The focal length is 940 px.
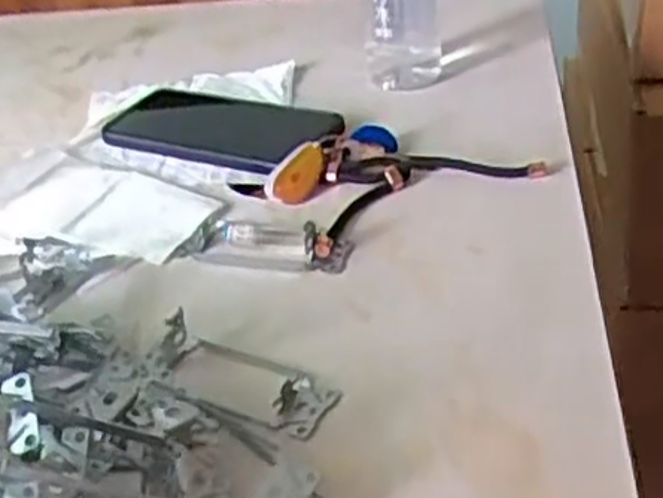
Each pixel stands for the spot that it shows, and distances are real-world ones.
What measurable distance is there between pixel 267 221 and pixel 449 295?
0.412 feet

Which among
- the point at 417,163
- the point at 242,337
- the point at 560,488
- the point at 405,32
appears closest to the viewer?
the point at 560,488

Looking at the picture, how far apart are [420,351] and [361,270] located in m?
0.073

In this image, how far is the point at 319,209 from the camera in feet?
1.822

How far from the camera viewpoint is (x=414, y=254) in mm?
509

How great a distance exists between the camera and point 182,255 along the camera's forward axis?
53.2 cm

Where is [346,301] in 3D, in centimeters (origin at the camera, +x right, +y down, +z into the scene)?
(0.8, 2.7, 48.6)

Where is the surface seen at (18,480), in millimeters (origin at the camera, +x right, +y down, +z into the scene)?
(-105, 78, 315)

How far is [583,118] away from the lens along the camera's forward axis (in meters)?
1.144

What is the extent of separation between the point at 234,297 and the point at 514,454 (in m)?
0.176

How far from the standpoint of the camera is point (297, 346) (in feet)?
1.504

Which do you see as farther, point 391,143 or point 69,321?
point 391,143

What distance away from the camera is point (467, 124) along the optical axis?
666 millimetres

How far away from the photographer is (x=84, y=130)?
0.673 m

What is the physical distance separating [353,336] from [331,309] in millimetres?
26

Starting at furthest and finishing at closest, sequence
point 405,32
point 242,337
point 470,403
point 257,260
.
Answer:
point 405,32, point 257,260, point 242,337, point 470,403

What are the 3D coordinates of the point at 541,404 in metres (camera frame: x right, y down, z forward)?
(0.091, 0.068, 0.407)

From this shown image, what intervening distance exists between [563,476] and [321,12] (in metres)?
0.526

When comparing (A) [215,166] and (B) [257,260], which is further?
(A) [215,166]

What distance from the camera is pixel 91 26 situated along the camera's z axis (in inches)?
32.68

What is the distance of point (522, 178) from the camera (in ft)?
1.846

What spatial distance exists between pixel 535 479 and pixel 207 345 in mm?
175

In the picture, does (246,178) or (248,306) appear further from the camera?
(246,178)
